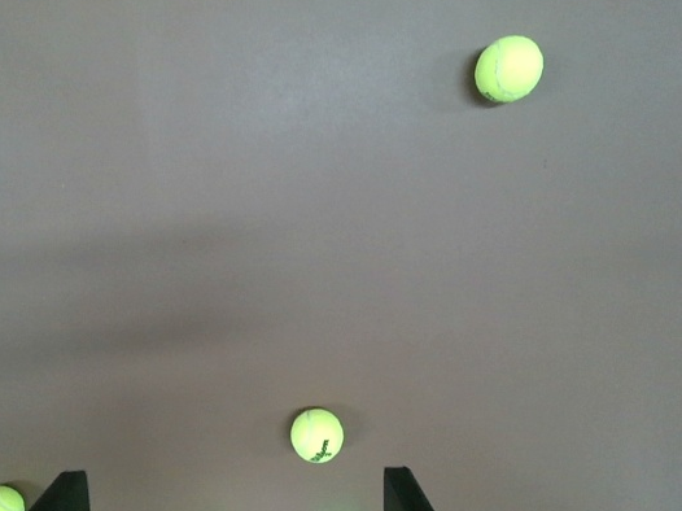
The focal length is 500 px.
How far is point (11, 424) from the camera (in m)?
0.68
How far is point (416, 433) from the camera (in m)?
0.71
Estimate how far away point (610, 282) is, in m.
0.65
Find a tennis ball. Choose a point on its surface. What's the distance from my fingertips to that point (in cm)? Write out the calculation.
Where the fingertips would meet: at (237, 476), depth ≈ 16.4 cm
Tennis ball: at (510, 65), depth ≈ 52.3 cm
Ahead = object depth - fingertip depth = 52.3 - 16.4 = 35.9 cm
Right of the fingertips ≈ 26.3 cm
Down from the fingertips ≈ -30.0 cm
Distance = √(ahead² + right² + down²) = √(35.9² + 26.3² + (-30.0)²) = 53.7 cm
